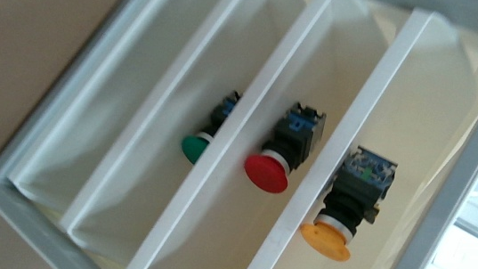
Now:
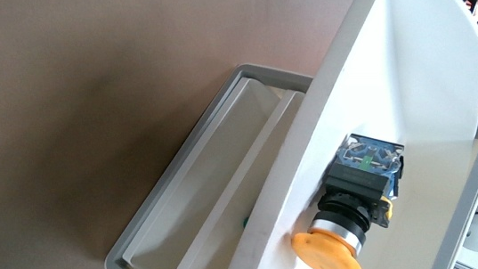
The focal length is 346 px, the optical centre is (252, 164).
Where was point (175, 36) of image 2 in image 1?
out of view
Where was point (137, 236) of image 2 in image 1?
[29, 151]
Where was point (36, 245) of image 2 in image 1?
out of view
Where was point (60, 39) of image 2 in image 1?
out of view
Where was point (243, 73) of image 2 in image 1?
out of view
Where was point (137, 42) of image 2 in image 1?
out of view
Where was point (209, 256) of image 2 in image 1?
[124, 184]
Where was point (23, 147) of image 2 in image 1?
out of view
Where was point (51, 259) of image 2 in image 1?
out of view
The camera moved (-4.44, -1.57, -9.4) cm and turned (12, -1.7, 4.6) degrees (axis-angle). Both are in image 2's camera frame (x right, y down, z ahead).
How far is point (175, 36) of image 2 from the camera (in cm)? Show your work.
Same point in image 1: out of view, so can't triangulate
Estimated depth ≈ 34.2 cm
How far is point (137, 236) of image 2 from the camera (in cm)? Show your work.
Same point in image 1: (29, 151)
Lens distortion: small
With the camera's turn undone = (29, 151) rotated by (-12, 1.7, -4.6) degrees = (42, 241)
Parallax in x = 42 - 137 = -95 px
Pixels from centre = 42 - 252 = -210 px
Depth = (focal length × move right - pixels from centre × move ahead) / parallax = (346 × (-4.44) - (-210) × (-9.4)) / (-95) = (-1536.24 - 1974) / (-95) = -3510.24 / (-95) = 36.9 cm
